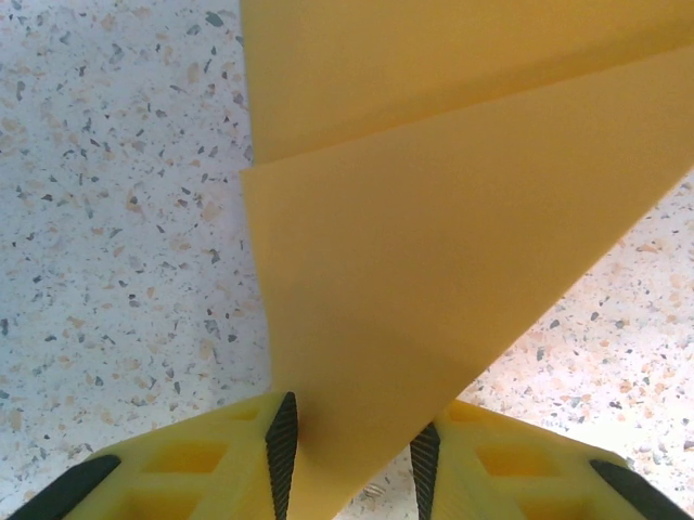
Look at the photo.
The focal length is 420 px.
Does point (x=592, y=376) lie beyond 6 inches of the camera? Write 1 for yes and 0 for no.

0

What's the distance from my viewpoint to the paper at (x=434, y=272)? (Unit: inches) A rough figure will do. Tell me briefly.

The depth at the paper at (x=434, y=272) is 4 inches.

Check whether the distance from the camera to point (x=198, y=178) is below 2.2 inches. Write 1 for yes and 0 for no.

0

How far does point (x=309, y=128) sit from the paper at (x=434, y=272)? (Unit: inches) A rough figure will do. Use a full sentence.

A straight line from the paper at (x=434, y=272) to point (x=309, y=128) would be 2 inches long.

I want to know how far point (x=31, y=378) is from the camera. (Unit: inches) A rough figure will do. Tell me briefly.

The depth of point (x=31, y=378) is 4 inches.

